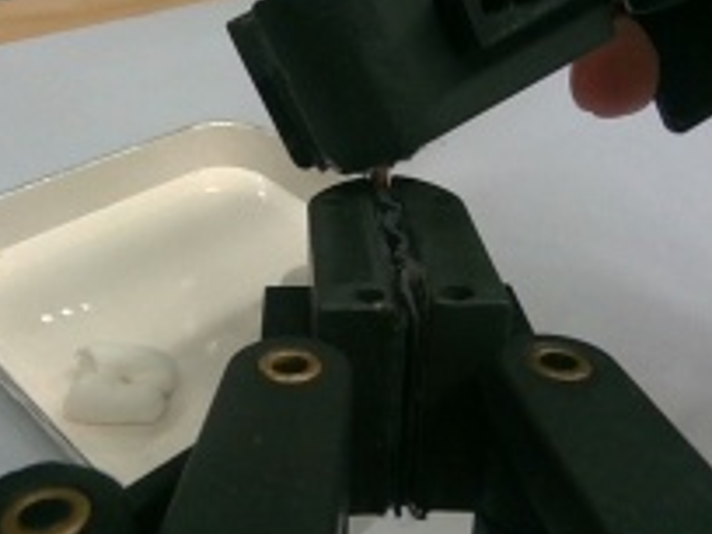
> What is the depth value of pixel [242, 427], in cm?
Somewhere near 6 cm.
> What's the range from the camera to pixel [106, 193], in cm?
Estimated at 28 cm.
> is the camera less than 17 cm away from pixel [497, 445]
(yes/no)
Yes
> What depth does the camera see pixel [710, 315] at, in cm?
Its depth is about 30 cm.
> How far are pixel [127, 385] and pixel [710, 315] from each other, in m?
That's roughly 0.22 m.
